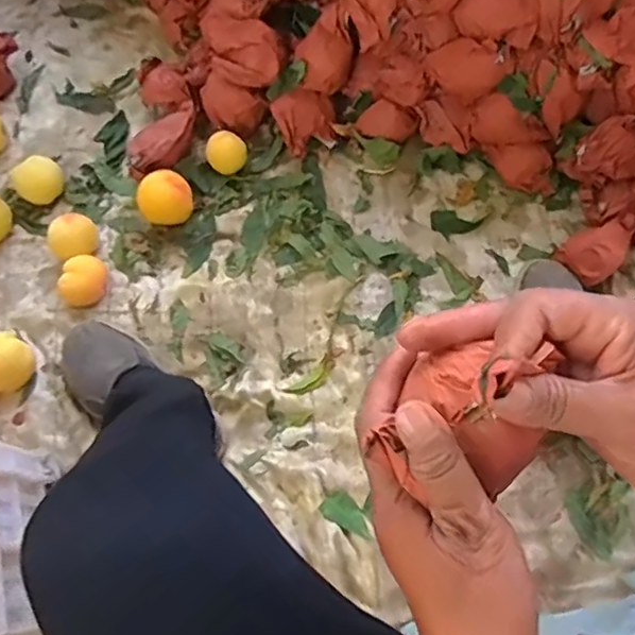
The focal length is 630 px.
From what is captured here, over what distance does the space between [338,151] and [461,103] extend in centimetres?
18.7

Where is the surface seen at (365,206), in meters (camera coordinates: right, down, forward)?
(0.069, -0.157, 0.890)

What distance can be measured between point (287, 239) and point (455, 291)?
9.39 inches

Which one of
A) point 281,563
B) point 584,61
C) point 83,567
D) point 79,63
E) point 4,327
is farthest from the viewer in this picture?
point 79,63

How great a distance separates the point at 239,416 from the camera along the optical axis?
2.572 ft

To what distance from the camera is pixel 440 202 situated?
88.3 cm

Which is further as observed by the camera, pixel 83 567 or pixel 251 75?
pixel 251 75

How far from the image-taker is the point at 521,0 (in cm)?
76.4

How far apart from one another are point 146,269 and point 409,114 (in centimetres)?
42.1

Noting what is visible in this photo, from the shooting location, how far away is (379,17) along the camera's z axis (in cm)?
78.2

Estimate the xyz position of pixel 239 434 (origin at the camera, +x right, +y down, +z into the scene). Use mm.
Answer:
(-93, 142, 777)

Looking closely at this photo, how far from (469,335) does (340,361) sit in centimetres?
53.7

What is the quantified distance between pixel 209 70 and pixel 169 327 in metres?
0.376

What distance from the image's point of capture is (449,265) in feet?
2.780

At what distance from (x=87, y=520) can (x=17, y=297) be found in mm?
588

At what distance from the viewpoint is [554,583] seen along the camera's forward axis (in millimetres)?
698

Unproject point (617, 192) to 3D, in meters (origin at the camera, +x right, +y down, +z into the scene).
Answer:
(0.395, -0.164, 0.804)

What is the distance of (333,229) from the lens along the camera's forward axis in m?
0.867

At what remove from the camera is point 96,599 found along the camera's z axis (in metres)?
0.353

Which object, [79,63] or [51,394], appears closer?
[51,394]

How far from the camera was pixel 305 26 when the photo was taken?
3.002 feet

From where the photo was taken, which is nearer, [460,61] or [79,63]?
[460,61]

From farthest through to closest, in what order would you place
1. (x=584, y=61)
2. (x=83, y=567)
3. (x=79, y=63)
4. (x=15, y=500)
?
(x=79, y=63), (x=584, y=61), (x=15, y=500), (x=83, y=567)
